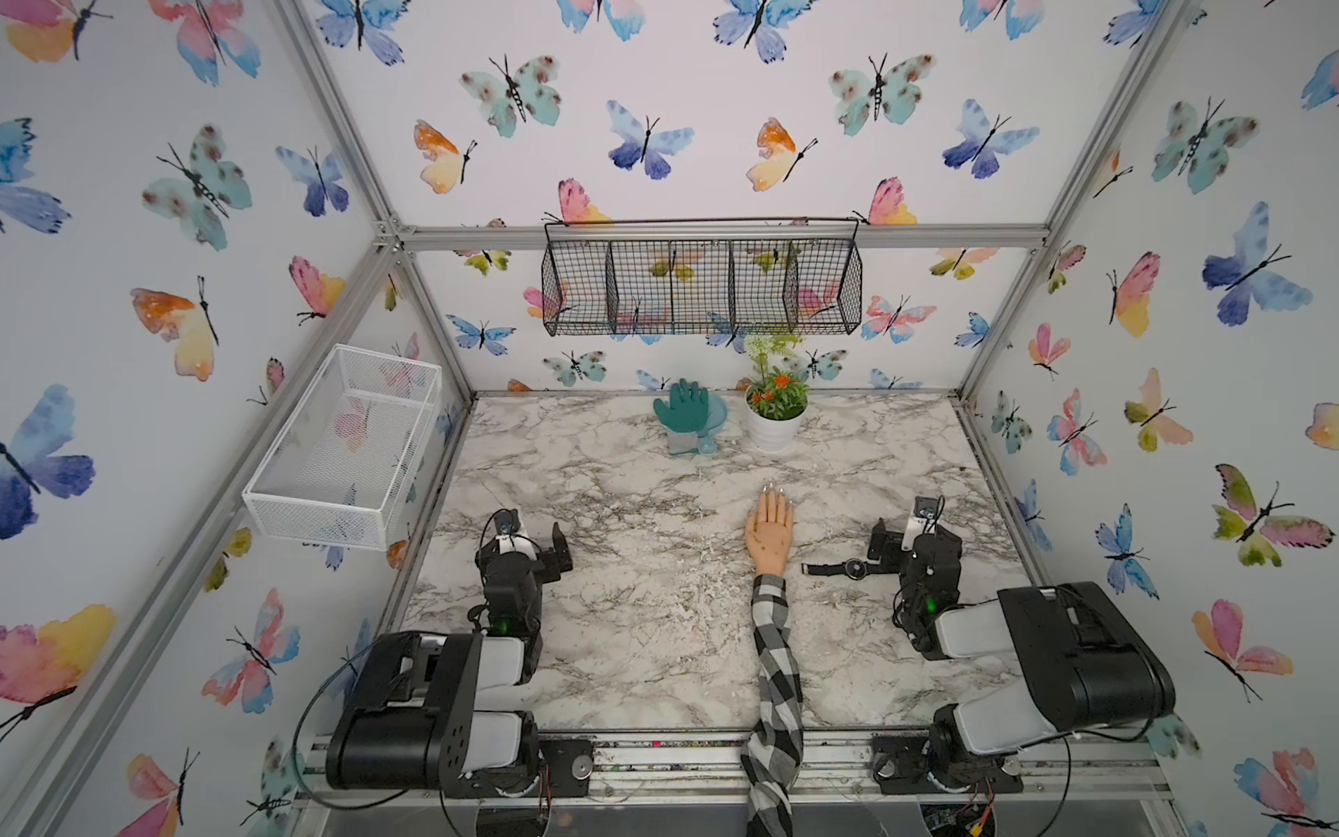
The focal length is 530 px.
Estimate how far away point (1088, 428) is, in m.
0.893
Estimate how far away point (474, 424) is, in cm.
118.5
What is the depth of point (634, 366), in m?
1.220
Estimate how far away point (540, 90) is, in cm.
79.6
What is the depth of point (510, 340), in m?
1.159
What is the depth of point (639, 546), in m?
0.989
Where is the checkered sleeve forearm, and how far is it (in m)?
(772, 752), 0.706 m
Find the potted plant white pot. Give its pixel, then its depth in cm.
(776, 404), 102.7 cm
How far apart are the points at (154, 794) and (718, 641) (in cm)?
68.8
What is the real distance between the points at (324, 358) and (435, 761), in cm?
57.2
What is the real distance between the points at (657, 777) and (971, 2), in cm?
116.2
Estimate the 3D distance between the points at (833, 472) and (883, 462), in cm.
11.5
